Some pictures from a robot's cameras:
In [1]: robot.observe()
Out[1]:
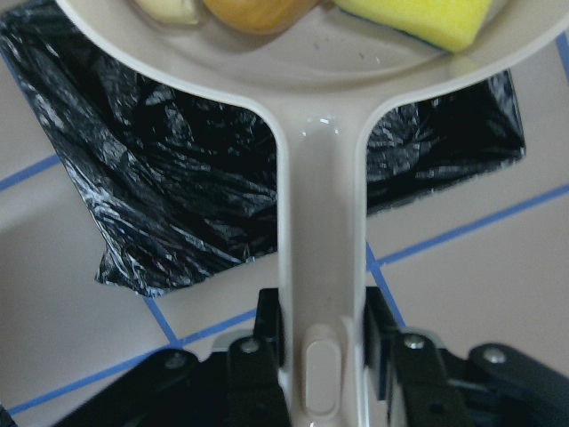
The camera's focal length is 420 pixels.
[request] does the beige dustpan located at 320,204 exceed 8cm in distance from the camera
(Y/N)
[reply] Y
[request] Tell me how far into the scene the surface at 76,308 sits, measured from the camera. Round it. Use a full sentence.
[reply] The range from the camera to the surface at 76,308 is 46cm.
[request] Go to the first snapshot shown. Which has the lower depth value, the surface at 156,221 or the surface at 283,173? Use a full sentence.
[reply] Of the surface at 156,221 and the surface at 283,173, nearest the camera position is the surface at 283,173.
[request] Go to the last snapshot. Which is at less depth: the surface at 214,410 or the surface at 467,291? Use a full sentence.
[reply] When the surface at 214,410 and the surface at 467,291 are compared by distance to the camera, the closer is the surface at 214,410.
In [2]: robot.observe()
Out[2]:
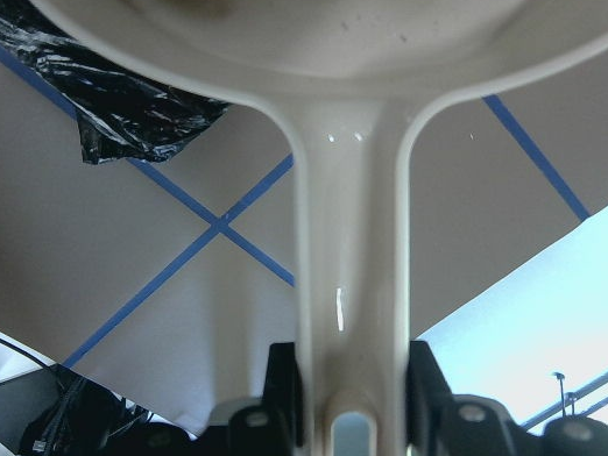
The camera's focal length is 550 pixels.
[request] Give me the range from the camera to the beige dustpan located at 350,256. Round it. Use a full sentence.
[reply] The beige dustpan located at 350,256 appears at a camera distance of 15cm.
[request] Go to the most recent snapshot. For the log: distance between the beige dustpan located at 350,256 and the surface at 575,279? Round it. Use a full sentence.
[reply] A string stretched from the beige dustpan located at 350,256 to the surface at 575,279 would measure 145cm.
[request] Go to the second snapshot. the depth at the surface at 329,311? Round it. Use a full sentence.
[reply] The surface at 329,311 appears at a camera distance of 15cm.
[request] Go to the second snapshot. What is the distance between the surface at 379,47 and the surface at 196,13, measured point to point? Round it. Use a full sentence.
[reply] The distance of the surface at 379,47 from the surface at 196,13 is about 7cm.
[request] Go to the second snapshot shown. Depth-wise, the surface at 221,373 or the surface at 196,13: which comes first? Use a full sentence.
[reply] Weighing the surface at 221,373 against the surface at 196,13 for camera distance, the nearer is the surface at 196,13.
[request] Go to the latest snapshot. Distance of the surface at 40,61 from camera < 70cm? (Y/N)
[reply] Y
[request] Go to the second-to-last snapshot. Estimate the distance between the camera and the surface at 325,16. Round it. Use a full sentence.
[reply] The image puts the surface at 325,16 at a depth of 19cm.
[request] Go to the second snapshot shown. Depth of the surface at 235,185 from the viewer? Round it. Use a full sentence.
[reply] The camera sees the surface at 235,185 at a depth of 46cm.
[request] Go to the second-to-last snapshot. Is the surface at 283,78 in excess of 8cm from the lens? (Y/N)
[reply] Y
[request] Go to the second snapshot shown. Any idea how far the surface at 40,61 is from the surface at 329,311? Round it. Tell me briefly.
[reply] Straight-line distance, the surface at 40,61 to the surface at 329,311: 24cm.
